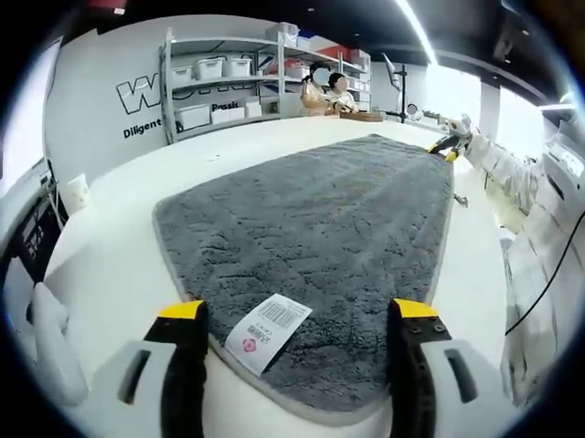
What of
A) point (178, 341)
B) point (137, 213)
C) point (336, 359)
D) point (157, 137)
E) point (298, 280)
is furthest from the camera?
point (157, 137)

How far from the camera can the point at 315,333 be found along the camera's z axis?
0.10 m

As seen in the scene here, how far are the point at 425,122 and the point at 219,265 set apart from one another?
401.0 centimetres

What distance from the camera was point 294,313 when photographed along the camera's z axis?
0.362ft

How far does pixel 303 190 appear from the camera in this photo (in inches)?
10.03

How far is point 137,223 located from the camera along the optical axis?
0.669 ft

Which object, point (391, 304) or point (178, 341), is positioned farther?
point (391, 304)

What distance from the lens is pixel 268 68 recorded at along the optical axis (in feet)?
8.19

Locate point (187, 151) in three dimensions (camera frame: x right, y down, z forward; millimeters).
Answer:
(-363, -224, 548)

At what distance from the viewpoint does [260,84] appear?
2.55 m

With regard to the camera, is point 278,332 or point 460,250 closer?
point 278,332

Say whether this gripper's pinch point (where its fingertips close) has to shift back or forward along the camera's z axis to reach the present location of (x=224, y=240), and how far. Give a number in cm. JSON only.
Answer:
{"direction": "forward", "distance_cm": 4.9}

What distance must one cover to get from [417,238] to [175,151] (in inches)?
30.16

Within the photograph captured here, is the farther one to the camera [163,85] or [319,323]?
[163,85]

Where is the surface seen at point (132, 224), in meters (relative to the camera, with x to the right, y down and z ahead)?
(-0.236, 0.008, 0.204)

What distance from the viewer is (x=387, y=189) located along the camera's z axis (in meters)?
0.26

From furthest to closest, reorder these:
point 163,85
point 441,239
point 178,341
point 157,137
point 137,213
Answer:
point 157,137 > point 163,85 > point 137,213 > point 441,239 > point 178,341

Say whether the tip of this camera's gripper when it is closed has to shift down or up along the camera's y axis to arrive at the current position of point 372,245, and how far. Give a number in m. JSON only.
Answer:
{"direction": "up", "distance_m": 0.026}

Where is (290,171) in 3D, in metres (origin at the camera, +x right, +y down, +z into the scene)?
(-0.010, -0.080, 0.319)

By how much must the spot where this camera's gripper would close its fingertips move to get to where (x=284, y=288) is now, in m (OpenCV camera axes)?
(-0.005, -0.001, 0.005)

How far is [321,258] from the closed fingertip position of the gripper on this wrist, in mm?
41

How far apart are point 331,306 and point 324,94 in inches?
71.50

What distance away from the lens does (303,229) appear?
18.5 centimetres

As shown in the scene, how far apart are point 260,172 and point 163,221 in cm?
17.6

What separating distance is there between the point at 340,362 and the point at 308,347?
0.02 m

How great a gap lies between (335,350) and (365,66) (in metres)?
5.69

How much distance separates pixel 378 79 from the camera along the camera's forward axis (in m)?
4.43
